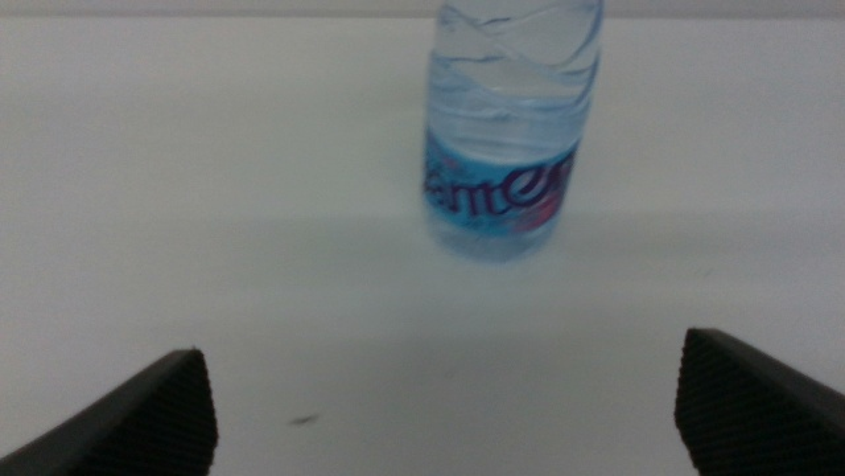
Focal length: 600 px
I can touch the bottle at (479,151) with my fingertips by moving two centimetres right, three centimetres up and twelve centimetres forward.
